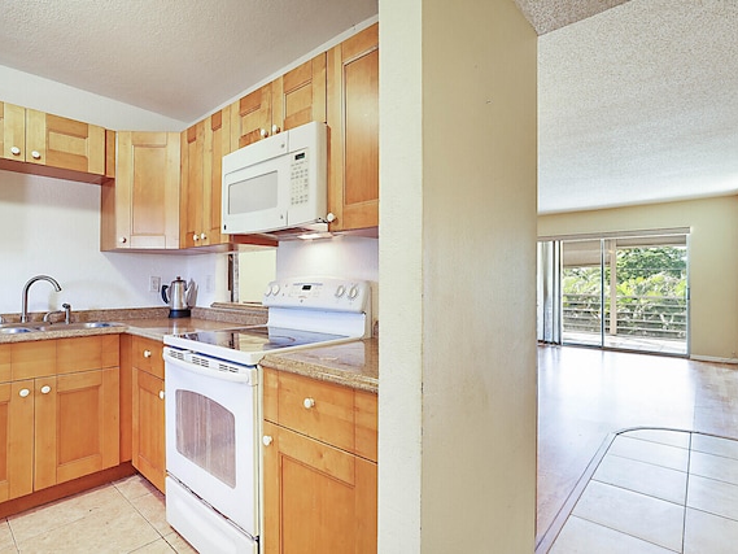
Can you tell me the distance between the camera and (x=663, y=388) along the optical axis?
13.6ft

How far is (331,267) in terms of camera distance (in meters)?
2.12

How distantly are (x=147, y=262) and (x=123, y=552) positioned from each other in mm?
1907

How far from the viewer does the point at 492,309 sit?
116cm

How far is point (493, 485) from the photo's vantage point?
1179mm

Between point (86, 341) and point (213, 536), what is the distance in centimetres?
126

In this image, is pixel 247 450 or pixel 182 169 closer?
pixel 247 450

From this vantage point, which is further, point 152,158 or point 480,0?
point 152,158

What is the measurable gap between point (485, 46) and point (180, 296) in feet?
8.88

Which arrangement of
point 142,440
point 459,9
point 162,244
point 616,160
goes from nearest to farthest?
1. point 459,9
2. point 142,440
3. point 162,244
4. point 616,160

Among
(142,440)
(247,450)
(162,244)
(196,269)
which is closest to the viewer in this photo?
(247,450)

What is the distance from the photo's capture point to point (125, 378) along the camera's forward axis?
7.47 feet

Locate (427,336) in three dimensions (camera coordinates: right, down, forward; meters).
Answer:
(0.13, 0.13, 0.88)

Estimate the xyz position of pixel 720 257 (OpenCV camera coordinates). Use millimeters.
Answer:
(4792, -265, 5447)

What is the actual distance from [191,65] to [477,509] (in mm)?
2599

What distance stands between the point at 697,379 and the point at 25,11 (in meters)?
6.40

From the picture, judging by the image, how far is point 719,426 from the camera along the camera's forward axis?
122 inches

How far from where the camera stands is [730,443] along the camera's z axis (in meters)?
2.79

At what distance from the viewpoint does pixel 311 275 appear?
2209 millimetres

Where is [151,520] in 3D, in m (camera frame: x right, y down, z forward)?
(-1.05, 1.17, 1.92)

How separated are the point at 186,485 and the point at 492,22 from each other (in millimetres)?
2094

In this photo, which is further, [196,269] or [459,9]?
[196,269]

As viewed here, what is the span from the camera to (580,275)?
6.71 m
